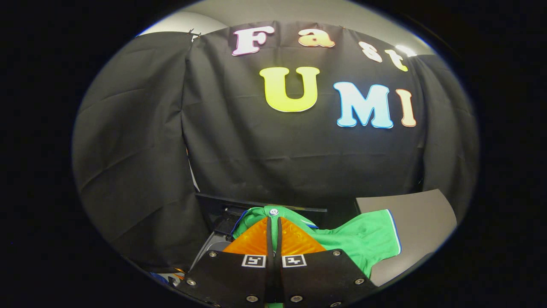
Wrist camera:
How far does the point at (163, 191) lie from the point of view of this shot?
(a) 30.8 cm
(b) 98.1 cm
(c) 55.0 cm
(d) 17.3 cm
c
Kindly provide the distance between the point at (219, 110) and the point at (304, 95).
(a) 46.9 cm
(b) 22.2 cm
a
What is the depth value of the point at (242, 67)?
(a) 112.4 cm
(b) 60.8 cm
b
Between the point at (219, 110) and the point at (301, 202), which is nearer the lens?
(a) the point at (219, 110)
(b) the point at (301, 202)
a
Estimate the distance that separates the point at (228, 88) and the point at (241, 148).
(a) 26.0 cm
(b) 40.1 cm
b
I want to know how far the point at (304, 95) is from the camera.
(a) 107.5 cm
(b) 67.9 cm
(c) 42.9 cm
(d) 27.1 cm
b
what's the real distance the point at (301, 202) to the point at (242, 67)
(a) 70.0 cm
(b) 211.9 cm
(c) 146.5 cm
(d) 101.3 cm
d
